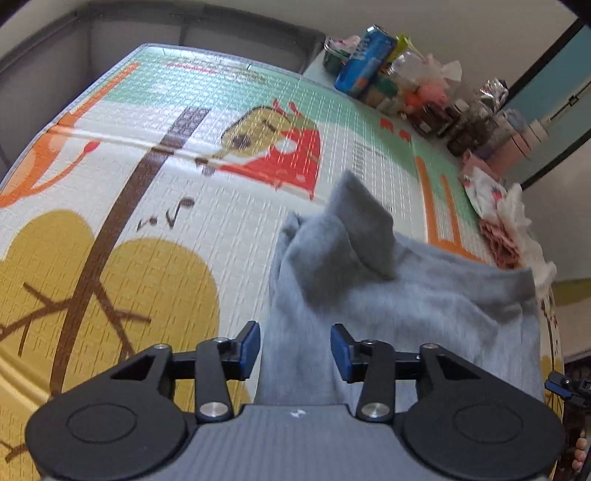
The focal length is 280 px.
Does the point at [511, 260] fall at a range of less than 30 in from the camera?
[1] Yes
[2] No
[1]
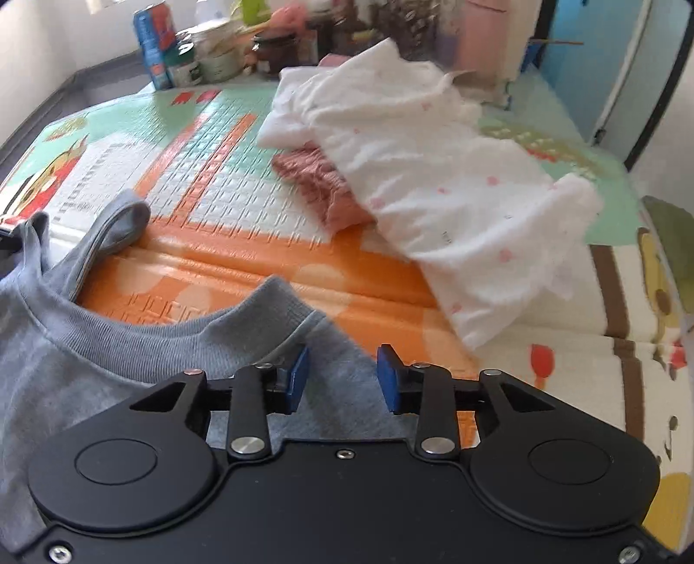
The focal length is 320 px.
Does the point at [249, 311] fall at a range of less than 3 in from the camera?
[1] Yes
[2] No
[2]
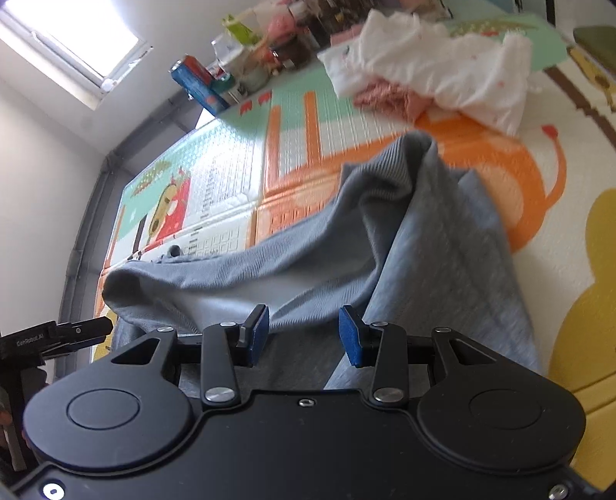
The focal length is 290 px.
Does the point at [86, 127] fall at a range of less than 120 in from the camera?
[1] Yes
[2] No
[1]
